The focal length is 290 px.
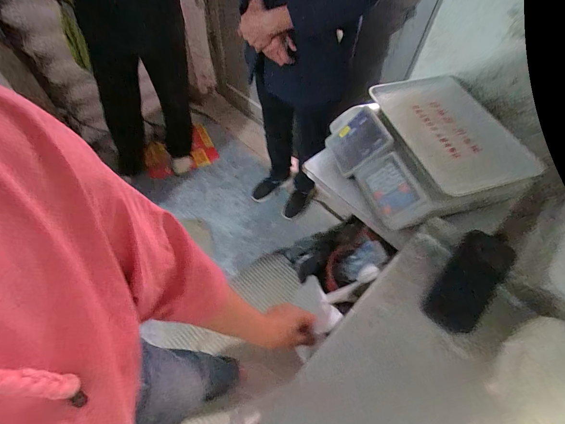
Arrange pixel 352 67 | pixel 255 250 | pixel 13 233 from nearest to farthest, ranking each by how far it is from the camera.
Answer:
pixel 13 233 → pixel 352 67 → pixel 255 250

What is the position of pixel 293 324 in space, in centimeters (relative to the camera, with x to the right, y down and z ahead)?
(1.8, 18.7, 48.7)

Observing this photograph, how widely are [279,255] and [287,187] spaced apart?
37.6 centimetres

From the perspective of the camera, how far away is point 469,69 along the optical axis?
29.03 inches

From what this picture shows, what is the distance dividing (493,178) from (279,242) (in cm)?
98.3

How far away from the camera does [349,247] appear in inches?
46.27

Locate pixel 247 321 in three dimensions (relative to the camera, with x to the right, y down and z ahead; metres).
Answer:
(-0.054, 0.167, 0.450)

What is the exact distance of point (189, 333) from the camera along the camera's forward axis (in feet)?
3.922

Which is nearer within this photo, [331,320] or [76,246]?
[76,246]

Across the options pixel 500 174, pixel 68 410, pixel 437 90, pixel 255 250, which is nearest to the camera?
pixel 68 410

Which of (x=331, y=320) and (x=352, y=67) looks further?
(x=352, y=67)

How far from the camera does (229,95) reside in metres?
1.617

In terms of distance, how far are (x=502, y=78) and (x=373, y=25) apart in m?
0.385

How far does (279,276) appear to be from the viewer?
4.396 ft

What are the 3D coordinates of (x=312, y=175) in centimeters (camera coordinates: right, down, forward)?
(7.3, -9.0, 71.7)

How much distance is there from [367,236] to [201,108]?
134.2 cm

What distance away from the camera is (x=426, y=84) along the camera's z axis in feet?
2.231

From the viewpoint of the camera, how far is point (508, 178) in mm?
560

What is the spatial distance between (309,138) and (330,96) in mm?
256

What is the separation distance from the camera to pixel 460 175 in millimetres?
567

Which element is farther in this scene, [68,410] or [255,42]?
[255,42]

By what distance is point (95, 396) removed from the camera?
0.658 ft

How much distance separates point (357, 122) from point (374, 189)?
0.169 m
